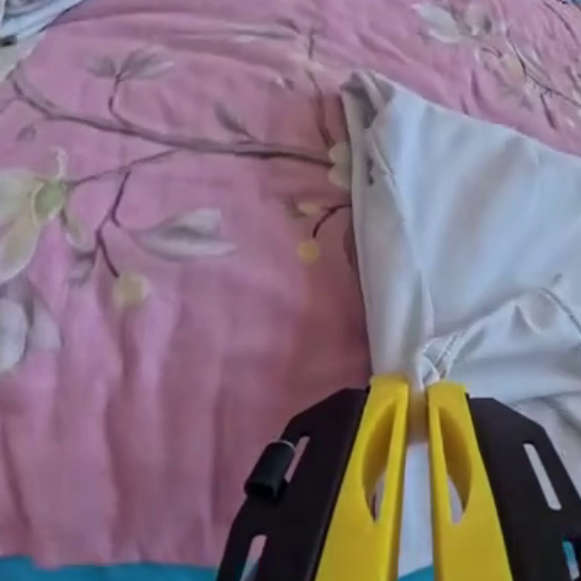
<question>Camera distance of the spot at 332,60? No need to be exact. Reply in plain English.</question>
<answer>That's 0.32 m.</answer>
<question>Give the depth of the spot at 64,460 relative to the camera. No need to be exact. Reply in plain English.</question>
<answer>The camera is 0.18 m from the spot at 64,460.</answer>
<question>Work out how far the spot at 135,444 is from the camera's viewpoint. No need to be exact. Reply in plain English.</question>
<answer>That's 0.19 m.</answer>
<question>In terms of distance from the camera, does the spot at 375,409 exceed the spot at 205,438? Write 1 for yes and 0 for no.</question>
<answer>0</answer>
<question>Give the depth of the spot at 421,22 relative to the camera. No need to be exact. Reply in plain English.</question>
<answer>It's 0.40 m away.</answer>
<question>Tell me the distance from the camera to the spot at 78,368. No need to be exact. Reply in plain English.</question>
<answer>Close to 0.19 m.</answer>
